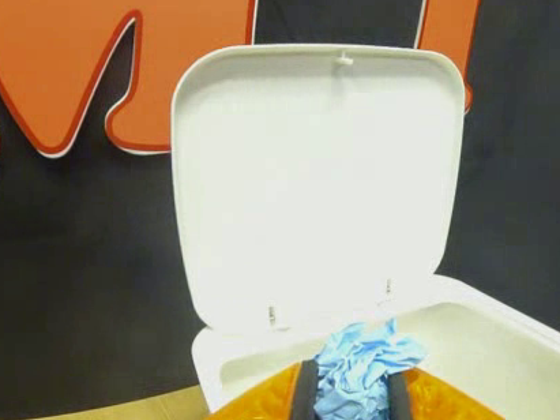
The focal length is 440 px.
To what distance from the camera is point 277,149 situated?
0.255 m

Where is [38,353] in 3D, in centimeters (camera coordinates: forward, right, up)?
(37.0, -24.8, -16.6)

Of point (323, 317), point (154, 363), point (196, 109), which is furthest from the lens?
point (154, 363)

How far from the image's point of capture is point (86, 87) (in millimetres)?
310

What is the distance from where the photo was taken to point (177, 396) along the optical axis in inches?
19.60

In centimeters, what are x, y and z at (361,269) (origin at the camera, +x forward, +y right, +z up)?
(31.0, 5.8, -5.0)

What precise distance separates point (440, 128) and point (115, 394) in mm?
454

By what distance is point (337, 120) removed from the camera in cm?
25.7

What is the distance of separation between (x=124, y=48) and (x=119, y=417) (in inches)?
17.97

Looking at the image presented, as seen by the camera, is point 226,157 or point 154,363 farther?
point 154,363

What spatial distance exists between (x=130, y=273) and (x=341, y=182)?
0.772 feet

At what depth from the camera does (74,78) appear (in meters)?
0.301

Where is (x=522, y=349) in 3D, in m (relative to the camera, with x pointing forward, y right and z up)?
(0.260, 0.166, -0.117)

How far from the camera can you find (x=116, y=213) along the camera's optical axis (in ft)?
1.210

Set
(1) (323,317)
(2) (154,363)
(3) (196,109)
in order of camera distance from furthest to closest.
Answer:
(2) (154,363), (1) (323,317), (3) (196,109)

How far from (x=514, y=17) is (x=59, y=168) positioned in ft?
2.096

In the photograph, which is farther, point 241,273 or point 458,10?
point 458,10

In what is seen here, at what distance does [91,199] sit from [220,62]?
0.203m

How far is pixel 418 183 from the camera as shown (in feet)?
0.953

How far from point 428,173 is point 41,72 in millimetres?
302

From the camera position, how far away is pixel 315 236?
0.288m

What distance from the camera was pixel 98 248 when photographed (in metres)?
0.371
